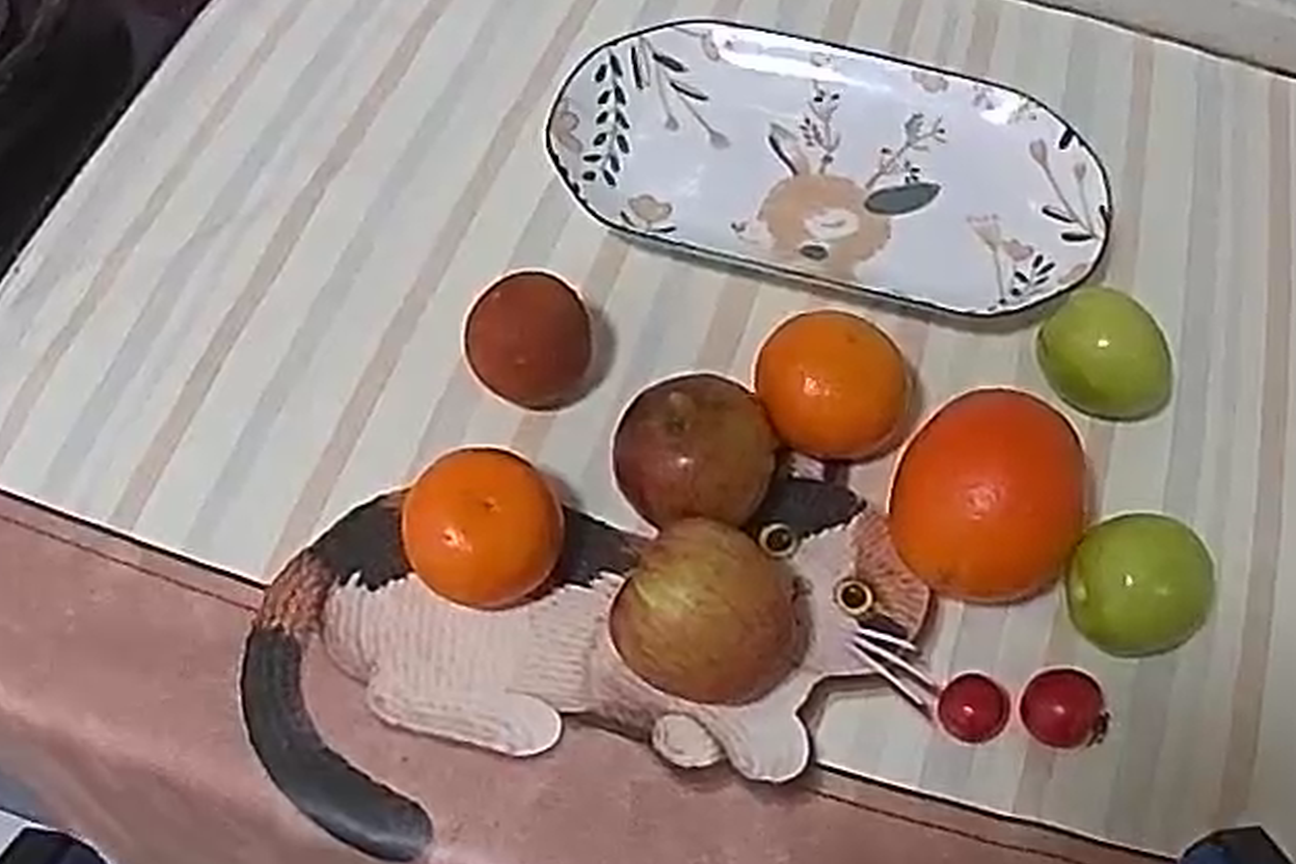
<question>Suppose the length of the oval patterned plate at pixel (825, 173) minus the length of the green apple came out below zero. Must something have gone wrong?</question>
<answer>Yes</answer>
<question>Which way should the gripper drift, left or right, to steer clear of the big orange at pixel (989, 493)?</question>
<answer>Left</answer>
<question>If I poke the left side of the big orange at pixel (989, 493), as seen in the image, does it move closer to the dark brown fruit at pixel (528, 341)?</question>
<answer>No</answer>
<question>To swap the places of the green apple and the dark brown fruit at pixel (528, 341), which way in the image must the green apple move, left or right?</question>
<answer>Left</answer>
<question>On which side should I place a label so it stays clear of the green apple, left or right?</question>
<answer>Left</answer>
